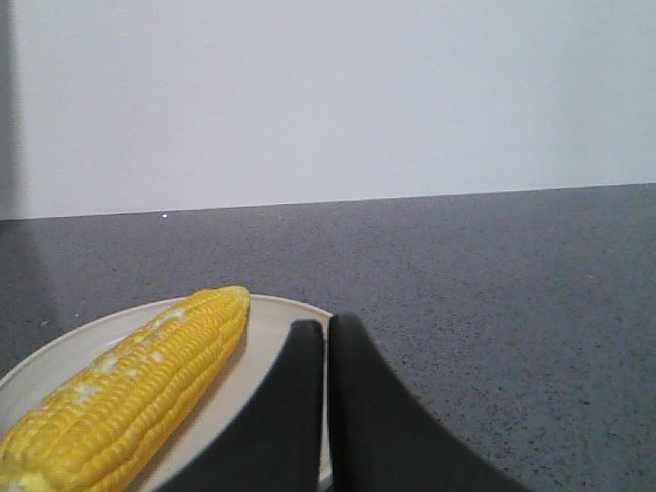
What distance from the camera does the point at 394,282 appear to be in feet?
1.50

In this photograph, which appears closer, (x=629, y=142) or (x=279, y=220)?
(x=279, y=220)

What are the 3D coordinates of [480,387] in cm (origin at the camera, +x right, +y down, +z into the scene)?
(8.4, 7.7, 33.1)

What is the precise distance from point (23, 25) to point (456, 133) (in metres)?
0.48

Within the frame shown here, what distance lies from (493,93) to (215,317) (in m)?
0.47

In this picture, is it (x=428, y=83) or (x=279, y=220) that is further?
(x=428, y=83)

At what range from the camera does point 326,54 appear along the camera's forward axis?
631 mm

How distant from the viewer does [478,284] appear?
17.90 inches

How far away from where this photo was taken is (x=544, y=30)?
0.64 meters

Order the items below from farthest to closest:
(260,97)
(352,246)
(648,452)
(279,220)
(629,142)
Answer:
(629,142) → (260,97) → (279,220) → (352,246) → (648,452)

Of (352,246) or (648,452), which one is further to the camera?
(352,246)

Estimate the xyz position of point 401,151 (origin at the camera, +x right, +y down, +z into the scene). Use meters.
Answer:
(0.086, -0.110, 0.678)

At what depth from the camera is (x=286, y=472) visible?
0.07 m

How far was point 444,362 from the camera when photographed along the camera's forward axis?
353 mm

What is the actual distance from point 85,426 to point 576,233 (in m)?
0.47

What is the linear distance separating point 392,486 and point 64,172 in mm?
661

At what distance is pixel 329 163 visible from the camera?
26.55 inches

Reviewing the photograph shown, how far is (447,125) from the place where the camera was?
67.2 centimetres

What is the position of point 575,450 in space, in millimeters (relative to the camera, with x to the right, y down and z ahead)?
(115, 95, 286)

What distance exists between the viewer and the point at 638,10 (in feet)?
2.12

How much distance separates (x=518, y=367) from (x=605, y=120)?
45.7cm

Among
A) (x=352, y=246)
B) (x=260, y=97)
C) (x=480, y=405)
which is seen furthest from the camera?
(x=260, y=97)

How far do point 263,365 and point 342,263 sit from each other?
17.2 cm
